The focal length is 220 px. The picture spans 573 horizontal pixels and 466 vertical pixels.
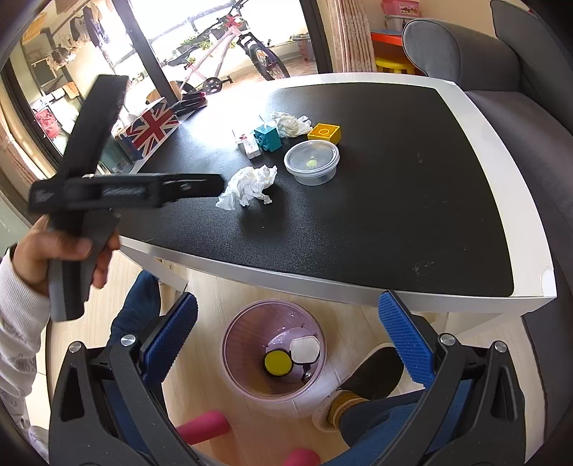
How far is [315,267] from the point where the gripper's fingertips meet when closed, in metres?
0.056

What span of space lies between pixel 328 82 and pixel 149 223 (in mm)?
467

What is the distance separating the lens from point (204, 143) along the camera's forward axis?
0.377 m

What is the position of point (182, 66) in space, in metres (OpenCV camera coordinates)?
(-0.773, -1.242, 1.159)

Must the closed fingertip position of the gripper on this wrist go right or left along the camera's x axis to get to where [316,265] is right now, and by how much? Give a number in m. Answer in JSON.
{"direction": "right", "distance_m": 0.024}

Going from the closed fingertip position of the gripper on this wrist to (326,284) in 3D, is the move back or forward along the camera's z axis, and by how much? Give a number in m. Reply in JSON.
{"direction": "forward", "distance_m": 0.044}

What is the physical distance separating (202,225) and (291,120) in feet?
0.611

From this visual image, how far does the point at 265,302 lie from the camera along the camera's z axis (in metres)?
0.429

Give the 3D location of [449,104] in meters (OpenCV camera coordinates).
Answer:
(0.308, -0.242, 0.276)

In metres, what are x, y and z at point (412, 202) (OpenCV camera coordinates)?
(0.123, -0.030, 0.189)

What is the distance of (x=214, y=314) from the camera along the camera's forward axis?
66.4 centimetres

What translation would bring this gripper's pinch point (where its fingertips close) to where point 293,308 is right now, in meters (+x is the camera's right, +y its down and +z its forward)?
(0.013, 0.110, 0.283)

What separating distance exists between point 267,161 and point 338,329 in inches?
18.78

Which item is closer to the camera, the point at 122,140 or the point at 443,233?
the point at 443,233

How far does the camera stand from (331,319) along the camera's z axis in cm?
56.9

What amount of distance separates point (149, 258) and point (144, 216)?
14.42 inches

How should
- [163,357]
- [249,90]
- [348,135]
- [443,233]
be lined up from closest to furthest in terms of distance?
[163,357] < [443,233] < [348,135] < [249,90]

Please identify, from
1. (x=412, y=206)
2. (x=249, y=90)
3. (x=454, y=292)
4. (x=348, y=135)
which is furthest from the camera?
(x=249, y=90)

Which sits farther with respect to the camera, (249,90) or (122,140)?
(249,90)

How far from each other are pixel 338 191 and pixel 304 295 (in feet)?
0.358

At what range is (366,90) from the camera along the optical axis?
1.159 feet

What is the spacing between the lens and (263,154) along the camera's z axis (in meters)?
0.295

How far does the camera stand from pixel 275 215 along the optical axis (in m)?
0.223

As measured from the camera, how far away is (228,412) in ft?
1.532

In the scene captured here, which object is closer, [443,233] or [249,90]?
[443,233]

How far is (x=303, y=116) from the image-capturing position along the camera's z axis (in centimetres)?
30.7

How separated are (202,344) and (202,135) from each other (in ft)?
1.993
